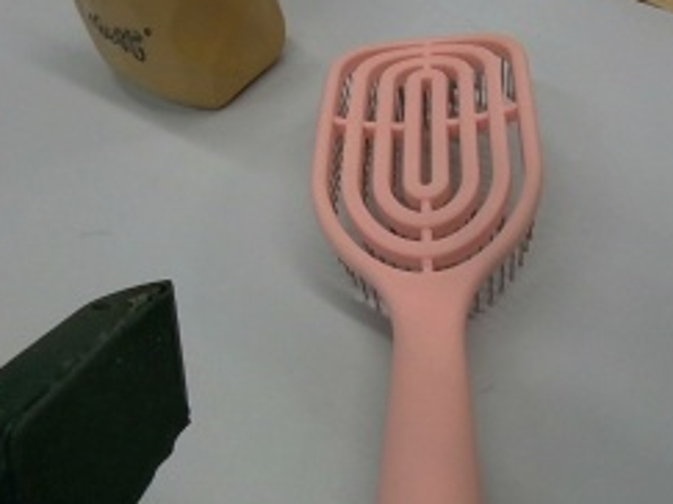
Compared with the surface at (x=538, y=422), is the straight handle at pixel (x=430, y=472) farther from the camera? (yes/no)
no
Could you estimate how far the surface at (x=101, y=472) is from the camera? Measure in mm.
From the lens, the surface at (x=101, y=472) is about 74 millimetres away.
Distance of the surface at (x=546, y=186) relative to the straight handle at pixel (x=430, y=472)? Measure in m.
The distance separating the straight handle at pixel (x=430, y=472) and the surface at (x=546, y=186) is roughly 0.127 metres.
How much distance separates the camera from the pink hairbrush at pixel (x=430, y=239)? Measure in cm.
Measured from the camera, the pink hairbrush at pixel (x=430, y=239) is 17.5 centimetres away.
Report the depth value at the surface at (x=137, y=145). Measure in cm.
From the lens, the surface at (x=137, y=145) is about 25.8 centimetres away.
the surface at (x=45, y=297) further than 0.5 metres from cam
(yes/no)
no
